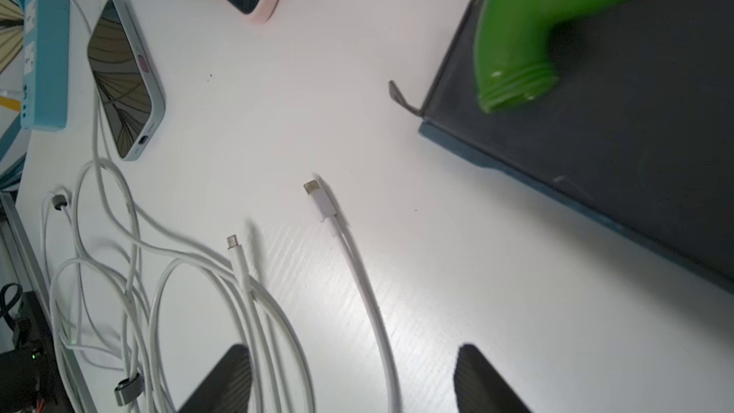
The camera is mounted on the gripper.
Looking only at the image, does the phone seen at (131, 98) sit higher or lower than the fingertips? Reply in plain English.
In the image, the phone seen at (131, 98) appears higher than the fingertips.
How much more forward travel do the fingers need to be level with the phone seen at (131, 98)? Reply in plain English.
Along where the gripper points, the separation between its tips and the phone seen at (131, 98) is 0.240 meters.
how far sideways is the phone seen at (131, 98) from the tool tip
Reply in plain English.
Taken left-right from the claw, the phone seen at (131, 98) is located 0.201 meters left.
